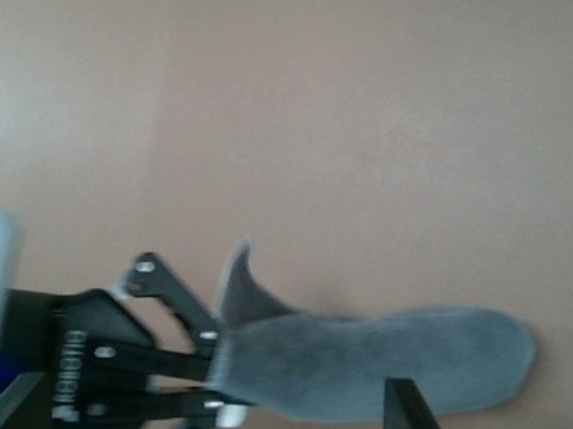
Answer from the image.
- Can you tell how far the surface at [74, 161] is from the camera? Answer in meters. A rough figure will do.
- Approximately 0.68 m.
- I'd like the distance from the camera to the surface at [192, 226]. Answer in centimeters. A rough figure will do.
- 60 cm from the camera.
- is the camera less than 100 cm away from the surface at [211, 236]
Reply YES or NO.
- YES
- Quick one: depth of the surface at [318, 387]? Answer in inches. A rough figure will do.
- 14 in from the camera.
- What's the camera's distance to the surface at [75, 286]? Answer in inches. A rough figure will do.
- Maybe 26 in.
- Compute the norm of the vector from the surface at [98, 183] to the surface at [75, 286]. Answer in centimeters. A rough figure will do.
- That's roughly 12 cm.
